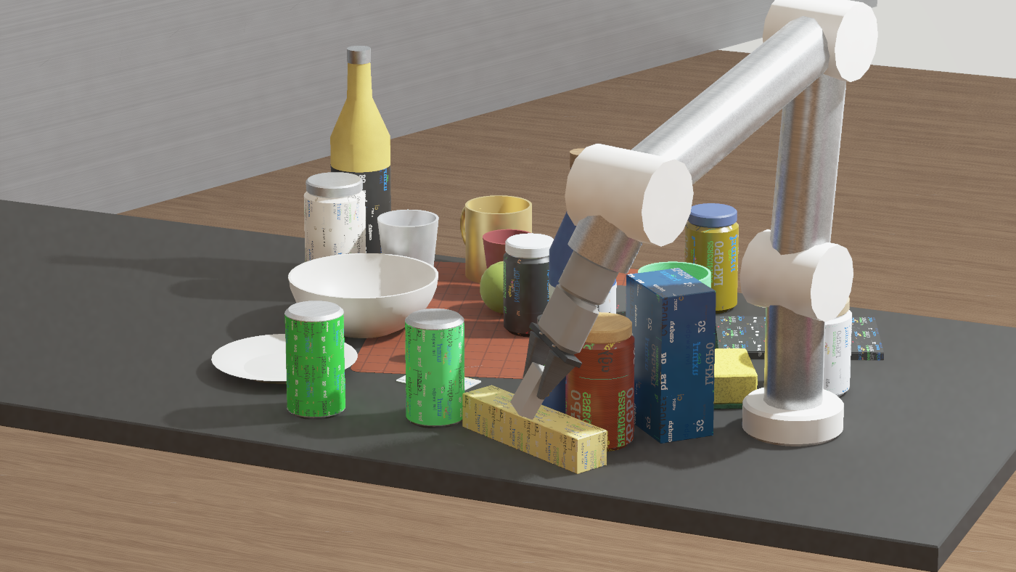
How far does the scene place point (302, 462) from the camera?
138.22 inches

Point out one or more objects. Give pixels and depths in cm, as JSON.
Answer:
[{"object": "bowl", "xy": [367, 289], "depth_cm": 396.5}, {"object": "jar", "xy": [334, 215], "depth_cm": 396.4}]

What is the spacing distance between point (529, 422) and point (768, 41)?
1.610 feet

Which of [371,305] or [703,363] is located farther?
[371,305]

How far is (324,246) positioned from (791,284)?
746mm

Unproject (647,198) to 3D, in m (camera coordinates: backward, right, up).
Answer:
(-3.060, 0.134, 0.084)

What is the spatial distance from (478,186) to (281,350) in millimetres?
3493

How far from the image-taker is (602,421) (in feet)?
11.41

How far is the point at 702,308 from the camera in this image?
137.44 inches

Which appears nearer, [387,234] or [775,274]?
[775,274]

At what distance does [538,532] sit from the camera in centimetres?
529.1

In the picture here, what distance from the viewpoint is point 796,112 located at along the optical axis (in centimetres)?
344.3

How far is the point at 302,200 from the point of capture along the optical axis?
7174 mm

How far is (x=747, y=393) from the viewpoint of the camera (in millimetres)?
3621

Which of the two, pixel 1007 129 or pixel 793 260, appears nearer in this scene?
pixel 793 260

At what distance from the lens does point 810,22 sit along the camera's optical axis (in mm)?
3404

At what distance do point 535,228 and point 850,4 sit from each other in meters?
3.58

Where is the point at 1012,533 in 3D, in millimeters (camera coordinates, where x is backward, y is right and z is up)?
(-5282, 835, -410)
